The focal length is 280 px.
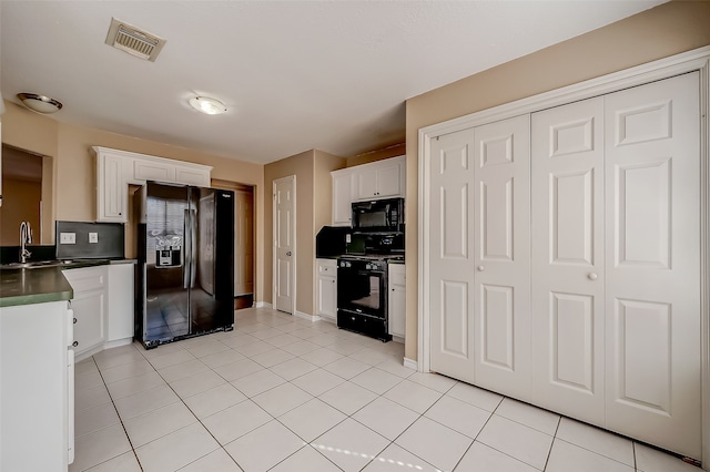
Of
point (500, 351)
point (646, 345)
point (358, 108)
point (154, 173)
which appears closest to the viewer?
point (646, 345)

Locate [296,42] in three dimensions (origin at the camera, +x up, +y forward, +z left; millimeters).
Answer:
(1274, 1868, 383)

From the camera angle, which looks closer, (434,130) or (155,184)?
(434,130)

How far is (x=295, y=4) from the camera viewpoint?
1556mm

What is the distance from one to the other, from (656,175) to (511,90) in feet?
3.37

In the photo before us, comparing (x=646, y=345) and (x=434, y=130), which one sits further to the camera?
(x=434, y=130)

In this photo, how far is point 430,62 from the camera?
2.09 metres

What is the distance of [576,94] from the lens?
181cm

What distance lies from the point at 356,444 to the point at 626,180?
7.23ft

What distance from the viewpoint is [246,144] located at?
3.93 metres

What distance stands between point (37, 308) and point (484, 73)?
2.98 meters

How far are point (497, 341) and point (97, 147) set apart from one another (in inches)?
174

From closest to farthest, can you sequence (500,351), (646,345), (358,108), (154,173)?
(646,345), (500,351), (358,108), (154,173)

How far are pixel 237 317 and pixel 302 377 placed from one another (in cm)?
230

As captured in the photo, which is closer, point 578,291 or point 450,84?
point 578,291

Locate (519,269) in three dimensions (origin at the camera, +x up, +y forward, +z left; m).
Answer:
(-0.24, 2.04, -1.18)

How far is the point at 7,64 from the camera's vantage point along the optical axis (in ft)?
6.84

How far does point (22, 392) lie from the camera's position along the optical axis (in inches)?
45.2

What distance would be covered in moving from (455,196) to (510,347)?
1211 mm

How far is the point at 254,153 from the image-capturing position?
4.35 m

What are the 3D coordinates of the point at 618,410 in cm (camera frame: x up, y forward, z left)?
(-104, 169, -157)

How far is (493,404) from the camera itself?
203 centimetres

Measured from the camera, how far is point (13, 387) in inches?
44.4
